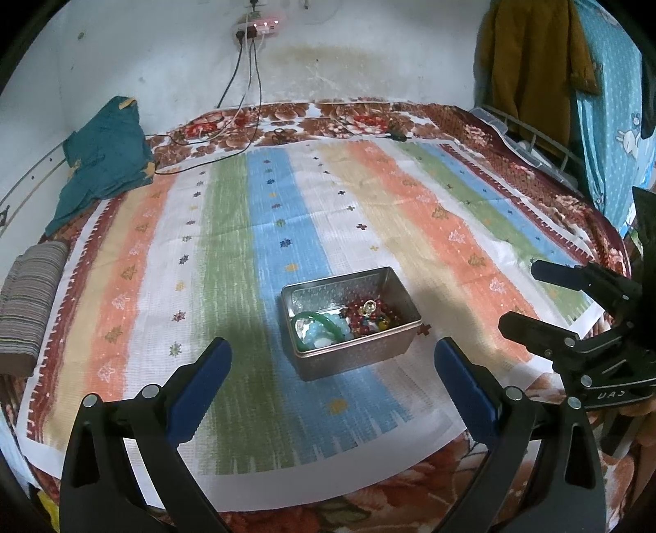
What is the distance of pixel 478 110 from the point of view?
1.007m

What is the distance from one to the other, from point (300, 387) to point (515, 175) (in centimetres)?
103.3

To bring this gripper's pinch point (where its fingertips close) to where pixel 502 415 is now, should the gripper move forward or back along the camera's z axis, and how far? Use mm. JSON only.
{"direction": "back", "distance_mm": 74}

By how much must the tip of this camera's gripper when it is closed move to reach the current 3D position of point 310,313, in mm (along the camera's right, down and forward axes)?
(-28, 20, 191)

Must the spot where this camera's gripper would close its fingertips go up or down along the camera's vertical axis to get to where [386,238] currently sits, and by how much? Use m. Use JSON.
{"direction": "up", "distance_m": 0.092}

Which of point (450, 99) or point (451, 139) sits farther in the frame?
point (450, 99)

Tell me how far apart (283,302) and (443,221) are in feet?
1.288

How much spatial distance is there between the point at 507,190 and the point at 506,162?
1.040 ft

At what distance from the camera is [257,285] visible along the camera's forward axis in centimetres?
36.5

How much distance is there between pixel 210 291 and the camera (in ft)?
1.143

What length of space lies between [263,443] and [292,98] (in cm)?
114.5

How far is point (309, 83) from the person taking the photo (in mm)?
852

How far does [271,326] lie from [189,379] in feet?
0.808

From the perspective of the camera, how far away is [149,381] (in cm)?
23.7

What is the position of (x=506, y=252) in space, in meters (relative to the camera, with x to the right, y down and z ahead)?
(0.370, -0.038, 0.441)

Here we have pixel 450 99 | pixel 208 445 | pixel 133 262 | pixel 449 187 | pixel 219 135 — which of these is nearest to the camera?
pixel 208 445

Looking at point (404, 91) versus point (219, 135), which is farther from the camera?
point (404, 91)

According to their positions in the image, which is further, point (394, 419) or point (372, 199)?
point (372, 199)

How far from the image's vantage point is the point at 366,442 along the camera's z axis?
7.71 inches

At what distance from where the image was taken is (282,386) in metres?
0.259

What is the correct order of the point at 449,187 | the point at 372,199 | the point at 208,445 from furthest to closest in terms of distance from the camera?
1. the point at 449,187
2. the point at 372,199
3. the point at 208,445

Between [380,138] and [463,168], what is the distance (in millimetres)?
317

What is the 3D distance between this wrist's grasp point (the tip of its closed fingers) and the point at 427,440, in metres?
0.159

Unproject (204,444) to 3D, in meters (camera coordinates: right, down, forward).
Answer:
(-0.137, 0.186, 0.196)

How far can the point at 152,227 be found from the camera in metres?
0.450

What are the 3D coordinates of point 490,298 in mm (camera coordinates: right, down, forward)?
(262, 47, 359)

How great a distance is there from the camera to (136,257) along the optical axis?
1.275ft
